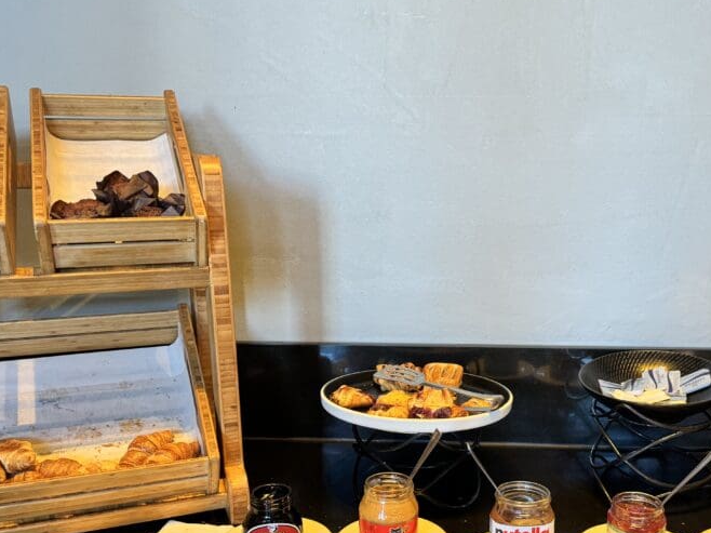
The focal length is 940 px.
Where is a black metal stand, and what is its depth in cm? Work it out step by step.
Position in the image: (434, 472)
Edge pixels: (353, 449), (483, 479)
Span in the image = √((483 − 353)² + (479 − 449)²) = 133 px
True span ≈ 18.6 cm
Depth = focal length × true span / span in the image = 940 × 18.6 / 133 = 131.5 cm
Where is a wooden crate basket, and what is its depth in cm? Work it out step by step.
Position in the image: (112, 230)
Edge pixels: (70, 95), (150, 264)
Span in the image = √((150 − 70)² + (264 − 95)²) = 187 px
True span ≈ 21.5 cm
Depth = focal length × true span / span in the image = 940 × 21.5 / 187 = 108.1 cm
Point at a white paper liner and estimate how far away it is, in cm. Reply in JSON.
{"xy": [51, 404], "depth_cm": 122.7}
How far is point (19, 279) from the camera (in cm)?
103.0
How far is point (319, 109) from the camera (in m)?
1.32
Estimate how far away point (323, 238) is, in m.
1.37
